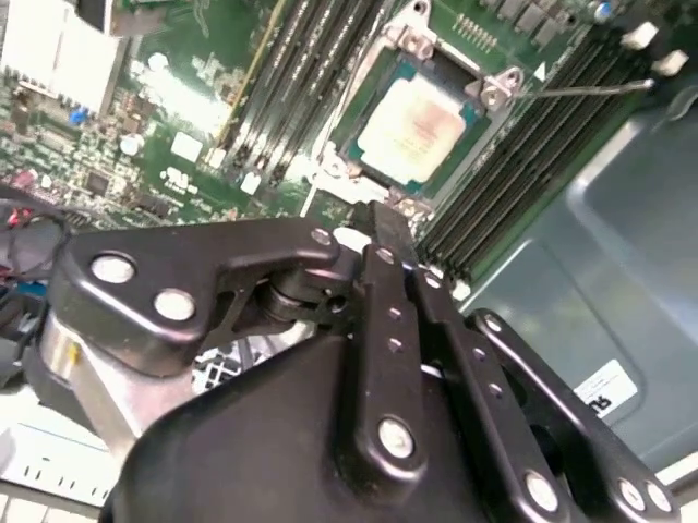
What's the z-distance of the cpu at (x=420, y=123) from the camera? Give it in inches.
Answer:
8.3
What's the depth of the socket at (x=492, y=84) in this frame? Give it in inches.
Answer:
8.1
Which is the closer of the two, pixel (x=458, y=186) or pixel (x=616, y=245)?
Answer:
pixel (x=616, y=245)
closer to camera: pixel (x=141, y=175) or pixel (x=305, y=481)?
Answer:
pixel (x=305, y=481)
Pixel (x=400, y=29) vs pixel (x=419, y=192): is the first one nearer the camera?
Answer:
Yes
